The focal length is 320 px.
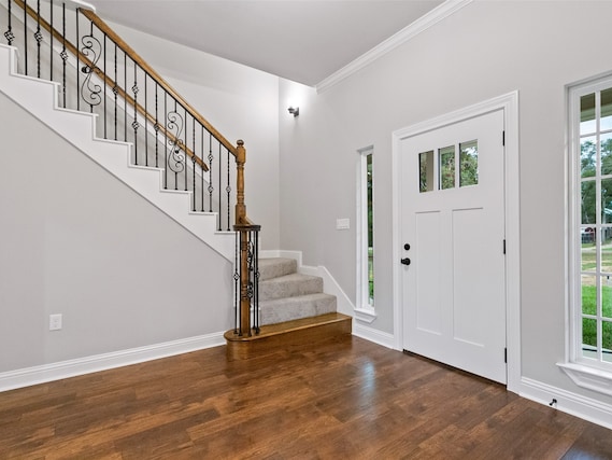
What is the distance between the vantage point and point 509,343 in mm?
2336

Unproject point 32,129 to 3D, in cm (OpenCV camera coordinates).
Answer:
(-213, -78, 249)

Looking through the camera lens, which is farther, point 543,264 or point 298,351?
point 298,351

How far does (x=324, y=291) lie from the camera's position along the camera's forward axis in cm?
410

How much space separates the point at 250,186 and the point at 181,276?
82.5 inches

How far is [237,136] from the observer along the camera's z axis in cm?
474

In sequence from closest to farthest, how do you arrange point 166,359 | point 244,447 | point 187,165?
point 244,447
point 166,359
point 187,165

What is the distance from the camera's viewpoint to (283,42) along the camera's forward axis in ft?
10.7

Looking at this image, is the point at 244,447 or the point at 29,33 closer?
the point at 244,447

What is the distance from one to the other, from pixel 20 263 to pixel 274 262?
99.9 inches

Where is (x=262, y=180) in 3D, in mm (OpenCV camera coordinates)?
(-670, -770, 4953)

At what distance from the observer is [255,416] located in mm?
2009

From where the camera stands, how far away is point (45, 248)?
8.33 feet

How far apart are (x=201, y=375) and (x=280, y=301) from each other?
3.99 ft

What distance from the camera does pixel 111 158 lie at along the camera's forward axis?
2.78 metres

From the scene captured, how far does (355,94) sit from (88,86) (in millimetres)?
3068

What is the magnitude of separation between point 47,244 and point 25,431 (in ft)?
4.35

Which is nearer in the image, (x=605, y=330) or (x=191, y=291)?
(x=605, y=330)

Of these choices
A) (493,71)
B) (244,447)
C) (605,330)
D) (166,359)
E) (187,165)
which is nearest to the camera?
(244,447)

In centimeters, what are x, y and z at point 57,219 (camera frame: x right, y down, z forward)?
(-201, -9, 258)

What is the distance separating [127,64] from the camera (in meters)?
3.90

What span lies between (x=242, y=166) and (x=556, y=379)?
317 cm

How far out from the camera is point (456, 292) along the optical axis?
270 centimetres
